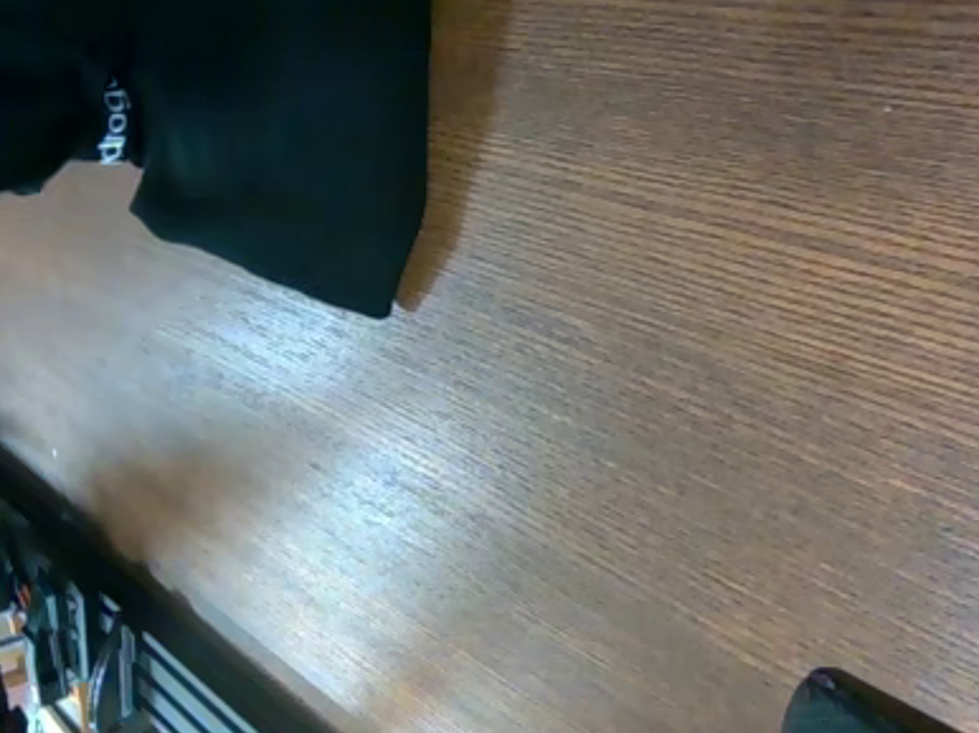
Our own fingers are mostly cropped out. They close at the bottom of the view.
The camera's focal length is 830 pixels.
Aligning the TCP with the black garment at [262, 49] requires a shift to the left.
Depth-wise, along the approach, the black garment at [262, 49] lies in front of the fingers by 216 mm.
